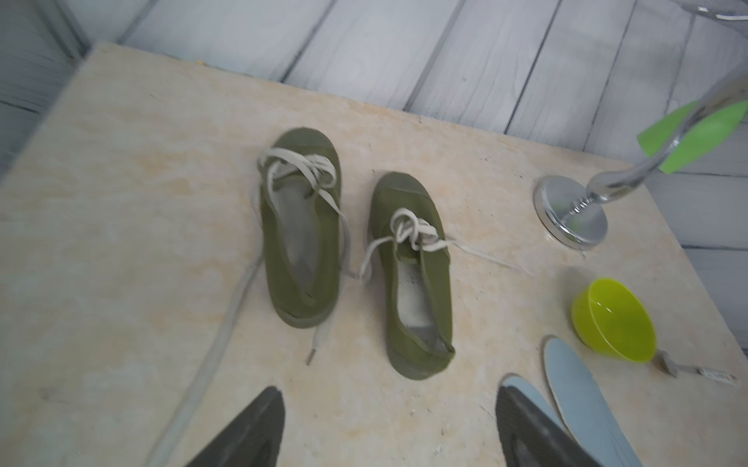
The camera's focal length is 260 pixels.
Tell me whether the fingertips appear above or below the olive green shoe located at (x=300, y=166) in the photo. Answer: Below
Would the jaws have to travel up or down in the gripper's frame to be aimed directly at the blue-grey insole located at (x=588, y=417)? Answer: Down
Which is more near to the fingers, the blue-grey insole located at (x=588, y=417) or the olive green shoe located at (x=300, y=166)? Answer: The olive green shoe
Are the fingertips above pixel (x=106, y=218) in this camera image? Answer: No
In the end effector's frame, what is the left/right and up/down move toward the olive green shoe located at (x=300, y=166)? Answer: Left by 3.2 inches, then up by 1.3 inches
